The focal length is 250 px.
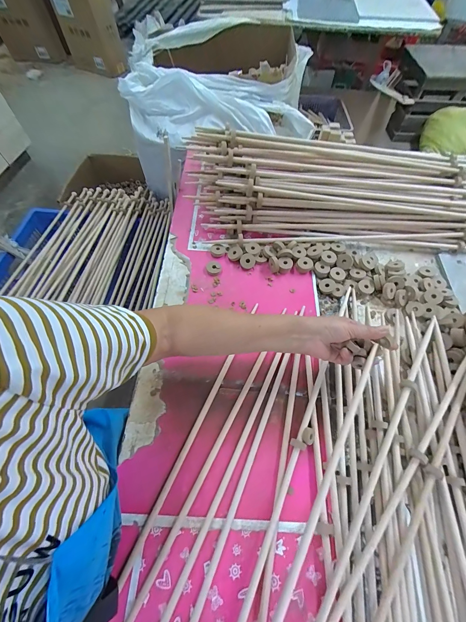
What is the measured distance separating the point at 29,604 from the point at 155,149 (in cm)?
98.5

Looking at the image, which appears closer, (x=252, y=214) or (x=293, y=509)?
(x=293, y=509)

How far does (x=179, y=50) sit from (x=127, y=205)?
0.555m

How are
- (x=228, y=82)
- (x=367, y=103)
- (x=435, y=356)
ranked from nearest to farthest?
(x=435, y=356)
(x=228, y=82)
(x=367, y=103)

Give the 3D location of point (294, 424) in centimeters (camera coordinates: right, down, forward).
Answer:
(10.7, 19.7, 43.6)

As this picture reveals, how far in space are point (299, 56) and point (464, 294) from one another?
860 millimetres

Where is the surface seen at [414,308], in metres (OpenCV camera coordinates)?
(0.389, -0.006, 0.537)

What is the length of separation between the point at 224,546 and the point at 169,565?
0.260 ft

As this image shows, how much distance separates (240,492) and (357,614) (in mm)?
205

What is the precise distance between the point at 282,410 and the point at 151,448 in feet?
0.754

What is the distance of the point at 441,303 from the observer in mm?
549

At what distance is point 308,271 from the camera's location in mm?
573

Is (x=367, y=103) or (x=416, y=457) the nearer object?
(x=416, y=457)

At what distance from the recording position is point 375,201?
1.991ft

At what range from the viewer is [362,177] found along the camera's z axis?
60.6cm

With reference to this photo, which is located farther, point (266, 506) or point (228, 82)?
point (228, 82)

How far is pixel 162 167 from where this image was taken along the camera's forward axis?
0.866 meters

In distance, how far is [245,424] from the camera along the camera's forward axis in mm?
440

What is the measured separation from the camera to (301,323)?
0.381m

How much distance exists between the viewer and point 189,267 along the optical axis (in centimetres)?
58.2

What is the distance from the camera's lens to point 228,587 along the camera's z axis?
1.129 feet

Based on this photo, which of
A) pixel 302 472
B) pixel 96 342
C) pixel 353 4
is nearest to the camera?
pixel 96 342

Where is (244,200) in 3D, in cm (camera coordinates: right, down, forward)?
(2.7, -25.0, 57.1)
